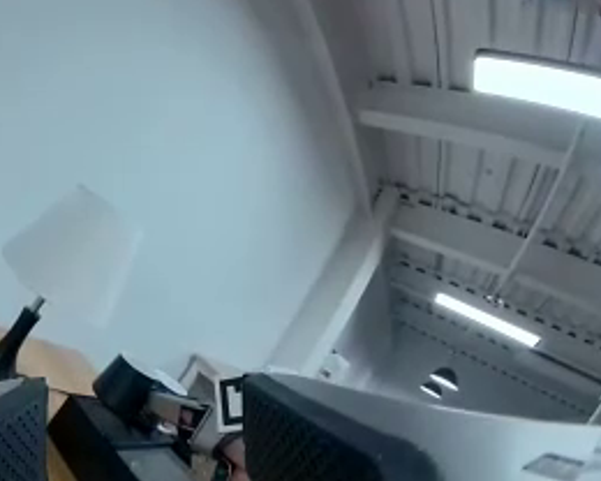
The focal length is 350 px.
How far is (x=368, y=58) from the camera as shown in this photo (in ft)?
7.80

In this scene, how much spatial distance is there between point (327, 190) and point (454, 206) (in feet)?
4.75

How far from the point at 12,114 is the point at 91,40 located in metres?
0.36

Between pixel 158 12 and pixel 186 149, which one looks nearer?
pixel 158 12

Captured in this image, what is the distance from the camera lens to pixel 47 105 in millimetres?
797

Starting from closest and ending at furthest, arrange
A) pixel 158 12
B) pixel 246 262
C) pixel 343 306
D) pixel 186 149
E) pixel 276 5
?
pixel 158 12, pixel 186 149, pixel 276 5, pixel 246 262, pixel 343 306

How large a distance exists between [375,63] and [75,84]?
211.4 cm

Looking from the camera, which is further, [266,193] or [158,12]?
[266,193]

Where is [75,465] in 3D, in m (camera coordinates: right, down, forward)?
(-0.284, 0.346, 0.396)

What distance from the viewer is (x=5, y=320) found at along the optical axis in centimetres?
88.0

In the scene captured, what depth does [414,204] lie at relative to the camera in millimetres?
3508

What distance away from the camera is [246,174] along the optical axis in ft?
5.64

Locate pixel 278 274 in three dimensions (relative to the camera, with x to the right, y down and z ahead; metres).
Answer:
(-0.134, 0.214, 2.316)

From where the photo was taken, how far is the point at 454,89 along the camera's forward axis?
7.717 ft

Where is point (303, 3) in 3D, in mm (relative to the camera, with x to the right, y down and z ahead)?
(110, -1208, 1664)

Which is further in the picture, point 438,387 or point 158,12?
point 438,387

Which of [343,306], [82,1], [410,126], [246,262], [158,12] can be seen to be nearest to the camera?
[82,1]

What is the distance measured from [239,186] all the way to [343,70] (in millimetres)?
1046

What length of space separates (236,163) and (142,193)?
548 mm

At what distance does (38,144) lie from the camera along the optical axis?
31.90 inches

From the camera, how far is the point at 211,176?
152.0 centimetres

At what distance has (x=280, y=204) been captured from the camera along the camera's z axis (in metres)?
2.08

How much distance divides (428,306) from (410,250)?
95.6 cm
